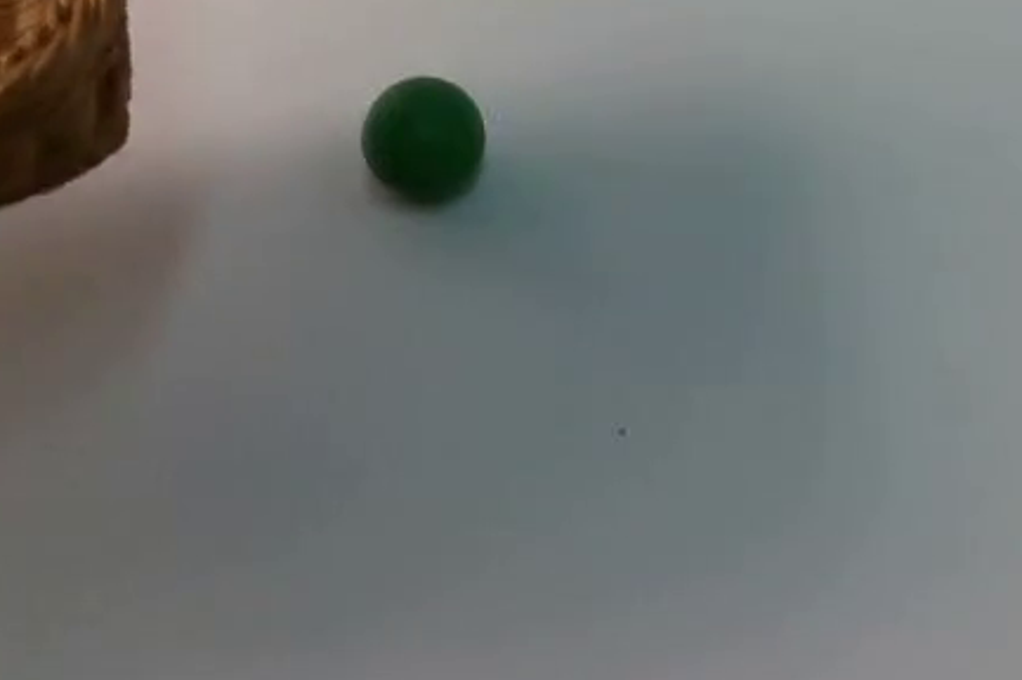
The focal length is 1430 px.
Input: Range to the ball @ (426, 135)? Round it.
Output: 51 cm
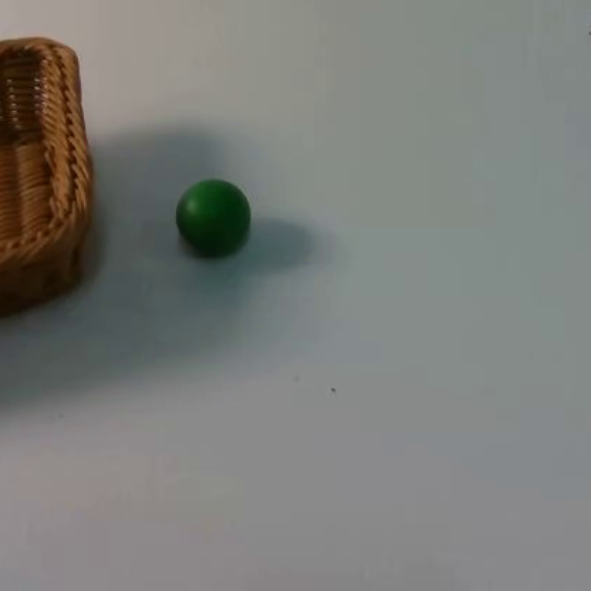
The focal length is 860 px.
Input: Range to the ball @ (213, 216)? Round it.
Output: 51 cm
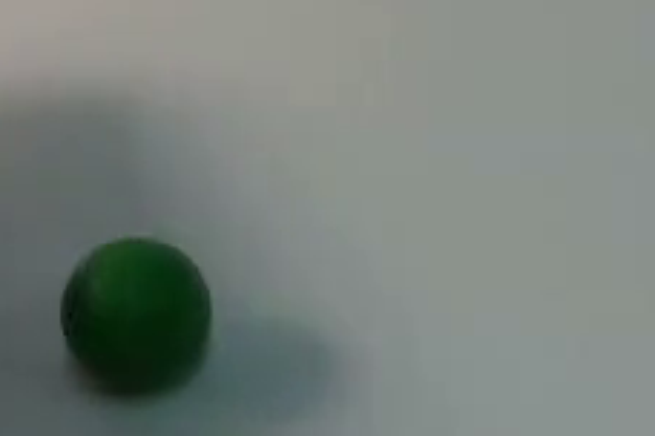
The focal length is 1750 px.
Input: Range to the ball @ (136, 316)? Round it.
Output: 51 cm
